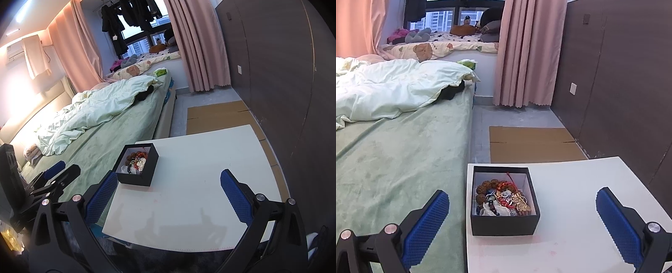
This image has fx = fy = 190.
| the open black square cardboard box @ [505, 202] depth value | 30.4 cm |
| the green-covered bed @ [372, 171] depth (from camera) | 36.8 cm |
| the spot at pixel [610, 124] camera range | 99.8 cm |
